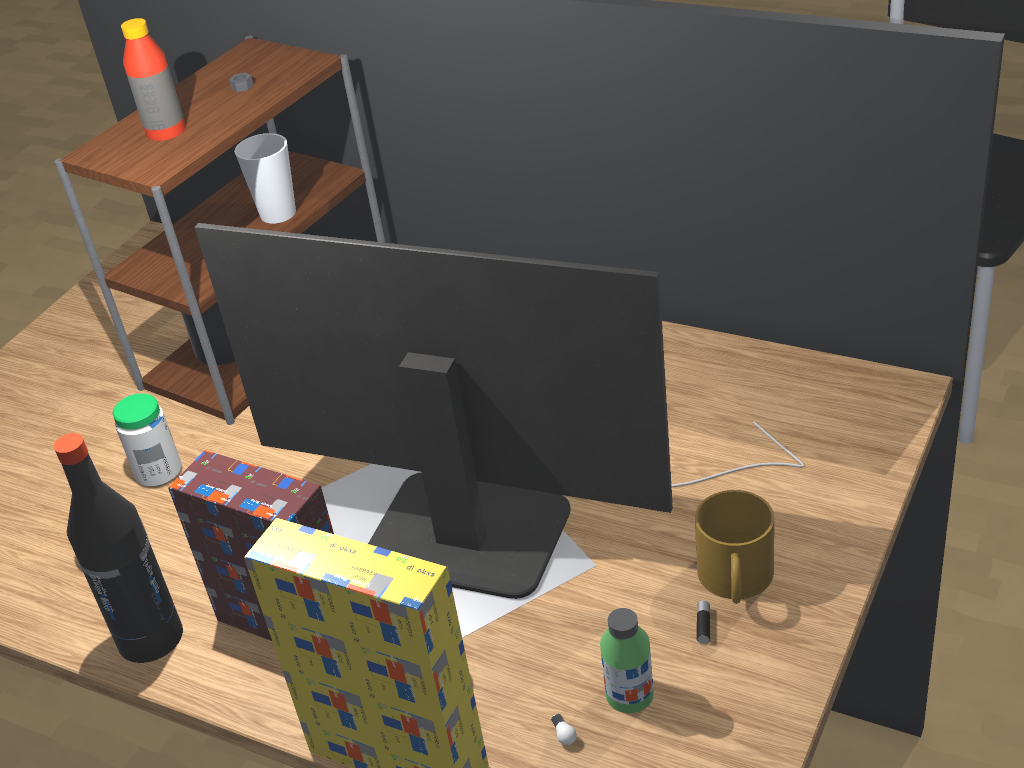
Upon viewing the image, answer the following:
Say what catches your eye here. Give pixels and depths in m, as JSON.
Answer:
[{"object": "bottle", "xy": [626, 663], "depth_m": 1.391}, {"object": "jar", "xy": [146, 439], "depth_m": 1.750}]

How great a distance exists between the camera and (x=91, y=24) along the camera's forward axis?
2.122 m

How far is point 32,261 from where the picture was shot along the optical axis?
12.325 feet

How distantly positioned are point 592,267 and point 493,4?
0.573m

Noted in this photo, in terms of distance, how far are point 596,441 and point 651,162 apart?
0.484 m

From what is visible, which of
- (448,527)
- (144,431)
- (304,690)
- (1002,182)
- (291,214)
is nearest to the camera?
(304,690)

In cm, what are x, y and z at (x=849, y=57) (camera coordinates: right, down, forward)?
(38.8, -37.5, 159.5)

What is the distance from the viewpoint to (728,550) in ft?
4.912

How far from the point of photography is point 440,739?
131.1 cm

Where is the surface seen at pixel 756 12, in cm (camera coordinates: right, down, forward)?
(28.7, -43.6, 162.9)

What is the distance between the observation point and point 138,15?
206.5cm

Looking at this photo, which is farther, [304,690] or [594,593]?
[594,593]

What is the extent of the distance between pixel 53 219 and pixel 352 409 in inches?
103.43

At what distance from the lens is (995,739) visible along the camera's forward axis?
88.93 inches

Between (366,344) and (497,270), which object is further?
(366,344)

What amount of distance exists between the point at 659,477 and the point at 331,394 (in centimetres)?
38.7

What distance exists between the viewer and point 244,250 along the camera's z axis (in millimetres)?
1488

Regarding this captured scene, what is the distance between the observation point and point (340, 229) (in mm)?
2154
